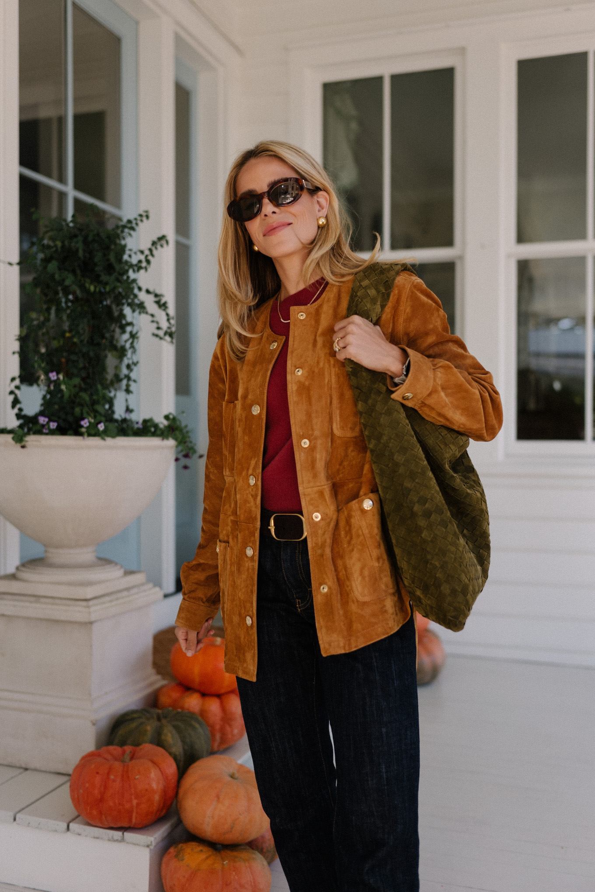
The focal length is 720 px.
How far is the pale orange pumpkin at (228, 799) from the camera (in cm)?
163.6
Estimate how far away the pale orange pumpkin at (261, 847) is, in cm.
172.3
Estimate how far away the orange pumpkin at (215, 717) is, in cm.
214.8
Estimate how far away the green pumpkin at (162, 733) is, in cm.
189.3
